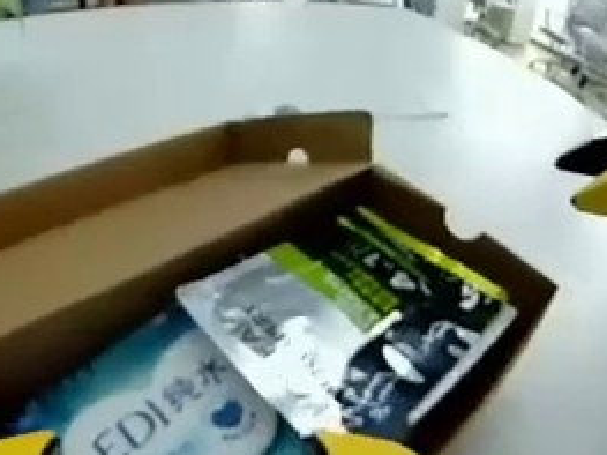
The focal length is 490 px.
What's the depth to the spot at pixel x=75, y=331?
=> 204 millimetres
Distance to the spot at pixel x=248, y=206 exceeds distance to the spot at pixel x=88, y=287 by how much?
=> 75 millimetres
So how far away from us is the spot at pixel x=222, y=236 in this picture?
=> 250 millimetres
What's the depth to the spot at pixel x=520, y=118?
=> 721 millimetres
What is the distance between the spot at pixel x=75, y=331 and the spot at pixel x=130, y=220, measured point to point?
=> 125 millimetres
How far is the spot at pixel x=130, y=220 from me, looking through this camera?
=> 316 millimetres
